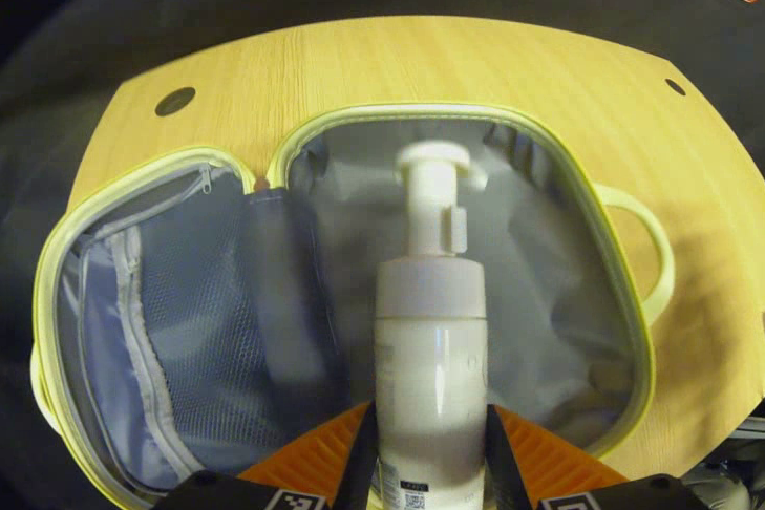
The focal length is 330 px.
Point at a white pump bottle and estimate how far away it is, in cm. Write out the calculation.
Pixel: (431, 354)
Edge pixels: (375, 336), (487, 336)
Span in the image = 487 - 375 = 112 px
True span ≈ 4.3 cm
Depth = focal length × true span / span in the image = 330 × 4.3 / 112 = 12.7 cm
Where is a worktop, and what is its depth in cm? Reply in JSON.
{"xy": [707, 208], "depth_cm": 37.1}
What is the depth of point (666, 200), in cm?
34.8
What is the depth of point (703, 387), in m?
0.288
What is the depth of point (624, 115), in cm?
37.9
